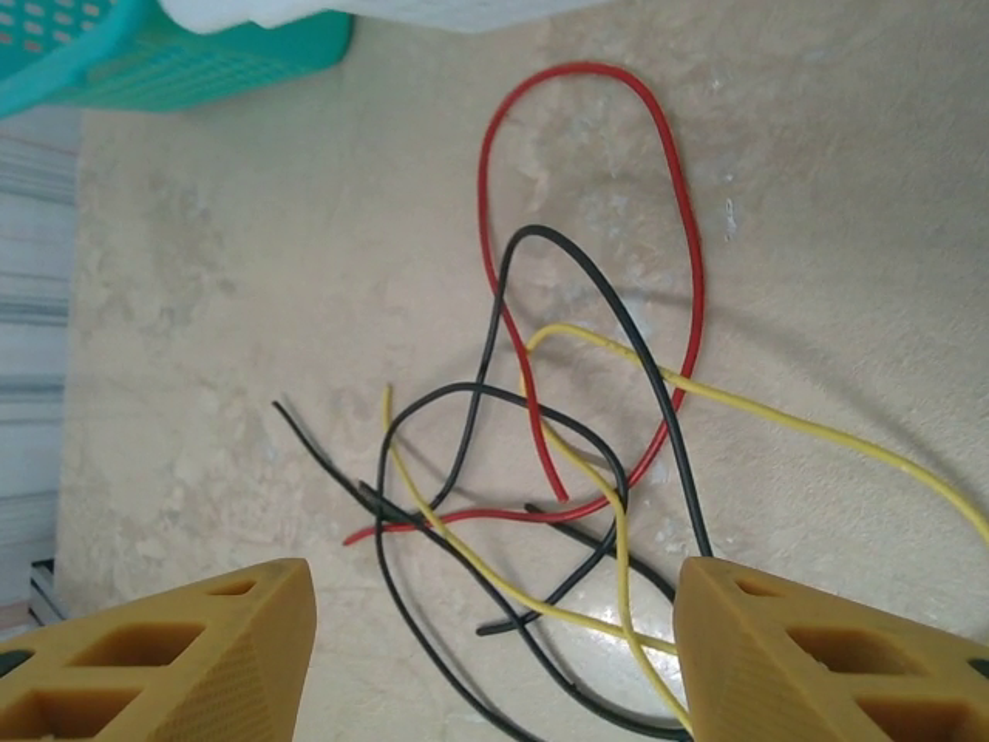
Getting the TCP in line with the teal basket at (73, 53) takes 158 millimetres to the left and 76 millimetres up.
The teal basket lies ahead of the gripper tips, along the gripper axis, by 181 millimetres.
